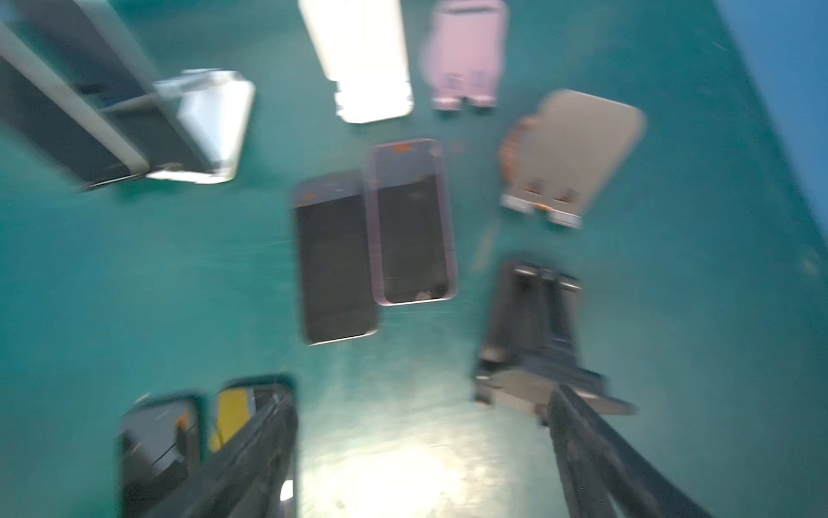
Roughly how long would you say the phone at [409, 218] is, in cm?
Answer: About 15.0cm
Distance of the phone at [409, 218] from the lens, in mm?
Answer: About 282mm
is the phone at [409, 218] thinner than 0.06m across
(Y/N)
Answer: N
